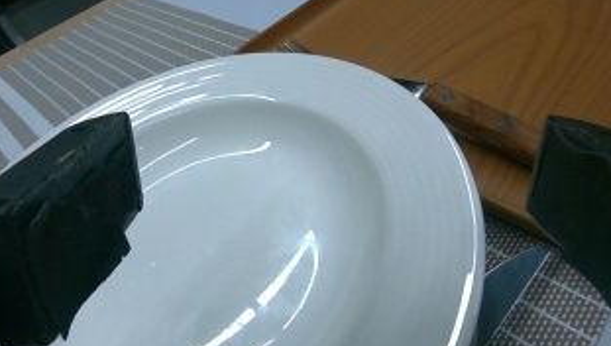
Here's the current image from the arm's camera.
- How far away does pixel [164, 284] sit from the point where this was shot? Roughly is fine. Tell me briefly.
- Pixel [164, 284] is at a depth of 17 cm.
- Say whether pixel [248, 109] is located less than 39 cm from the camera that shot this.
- Yep.
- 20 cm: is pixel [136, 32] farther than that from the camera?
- Yep.
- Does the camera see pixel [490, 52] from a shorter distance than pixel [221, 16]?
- Yep.
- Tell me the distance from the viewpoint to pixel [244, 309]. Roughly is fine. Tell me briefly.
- The image puts pixel [244, 309] at a depth of 16 cm.
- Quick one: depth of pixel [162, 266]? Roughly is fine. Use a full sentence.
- Seen from the camera, pixel [162, 266] lies at a depth of 18 cm.
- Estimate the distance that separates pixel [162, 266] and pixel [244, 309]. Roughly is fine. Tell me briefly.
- As the crow flies, pixel [162, 266] to pixel [244, 309] is 4 cm.
